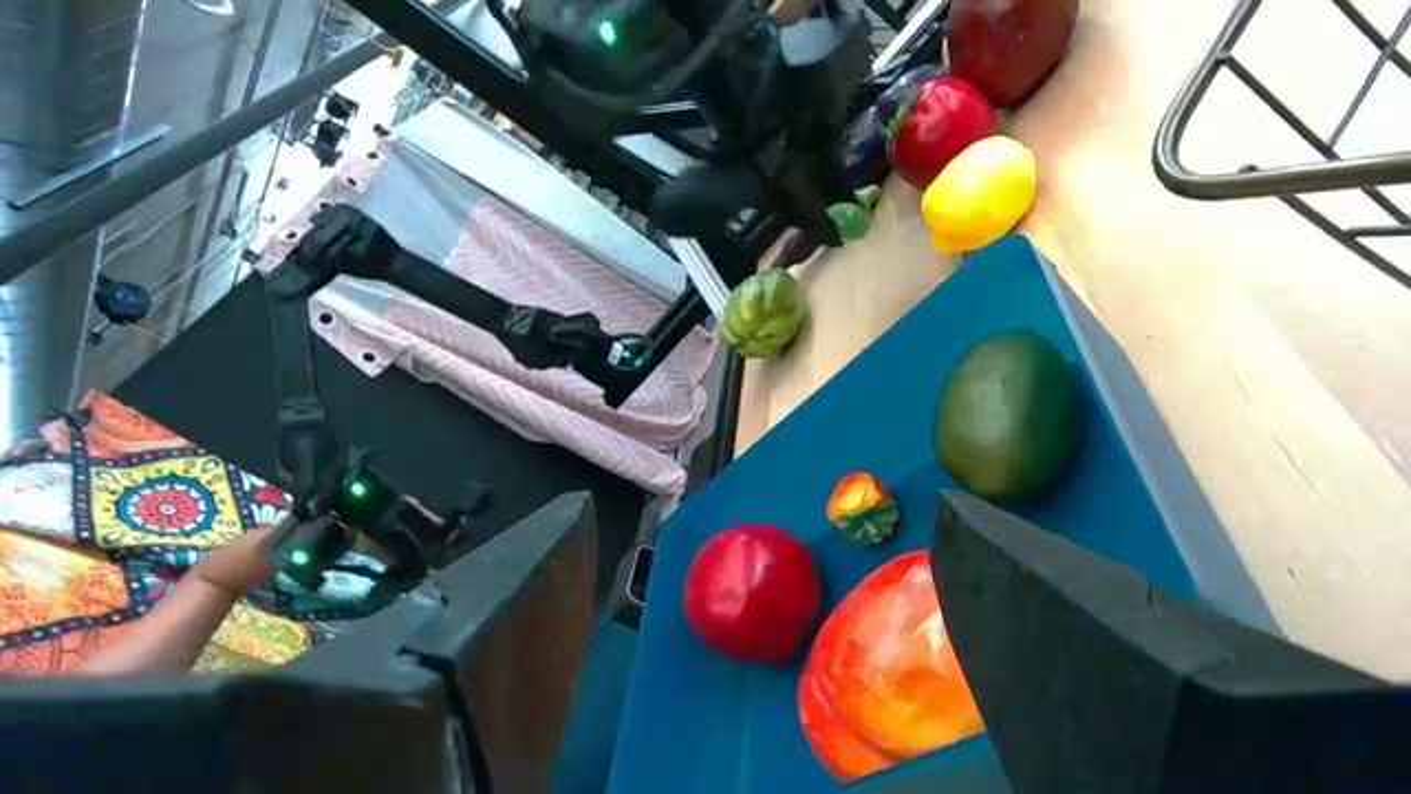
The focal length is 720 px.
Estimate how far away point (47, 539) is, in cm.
121.7
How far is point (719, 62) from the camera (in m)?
0.39
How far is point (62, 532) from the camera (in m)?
1.24
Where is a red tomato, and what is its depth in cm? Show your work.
Position in the image: (752, 576)
Opposite edges: (684, 594), (821, 594)
Span in the image = 821 - 684 = 137 px
Physical span ≈ 6.3 cm
Distance from the camera = focal length · physical span / span in the image = 720 · 6.3 / 137 = 33.1 cm
